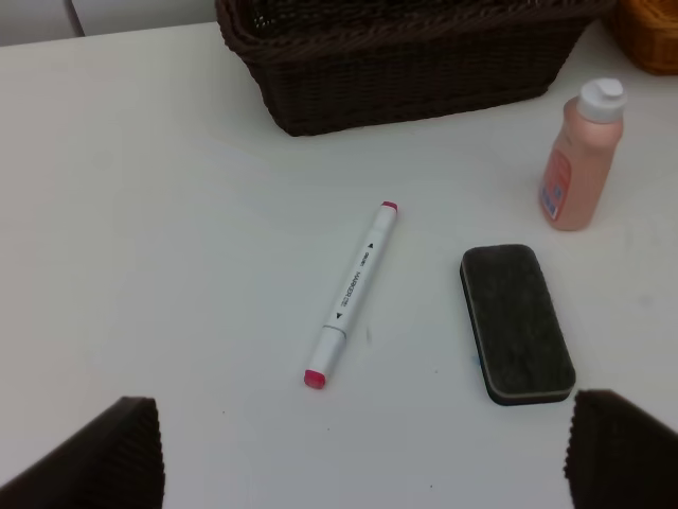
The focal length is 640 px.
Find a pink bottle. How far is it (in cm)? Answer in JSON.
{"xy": [577, 159], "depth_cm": 43.1}
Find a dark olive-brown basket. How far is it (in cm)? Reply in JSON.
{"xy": [403, 64], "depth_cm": 49.9}
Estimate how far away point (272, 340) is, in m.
0.440
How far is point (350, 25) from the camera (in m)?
0.620
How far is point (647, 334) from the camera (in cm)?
43.7
